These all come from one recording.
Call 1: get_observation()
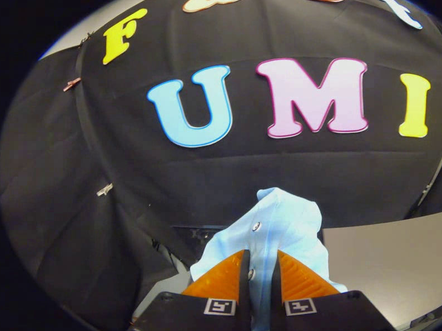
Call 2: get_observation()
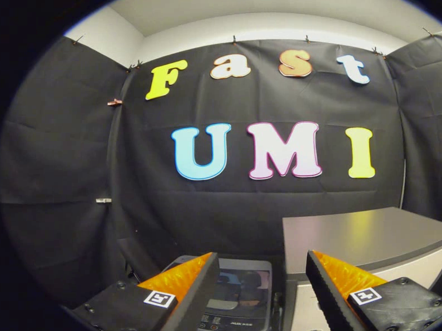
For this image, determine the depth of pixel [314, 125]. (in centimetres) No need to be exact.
76
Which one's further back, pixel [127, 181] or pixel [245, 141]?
pixel [127, 181]
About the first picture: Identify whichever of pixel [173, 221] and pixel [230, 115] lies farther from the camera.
pixel [173, 221]
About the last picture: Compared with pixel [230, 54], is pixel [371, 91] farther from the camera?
no
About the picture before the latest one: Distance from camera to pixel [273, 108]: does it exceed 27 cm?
yes
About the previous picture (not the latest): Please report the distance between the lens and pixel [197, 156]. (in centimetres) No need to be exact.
73
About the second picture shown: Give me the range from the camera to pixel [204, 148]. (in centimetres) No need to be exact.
89
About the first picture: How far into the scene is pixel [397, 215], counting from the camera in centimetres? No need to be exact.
61
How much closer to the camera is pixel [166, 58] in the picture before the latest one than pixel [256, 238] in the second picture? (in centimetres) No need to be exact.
24
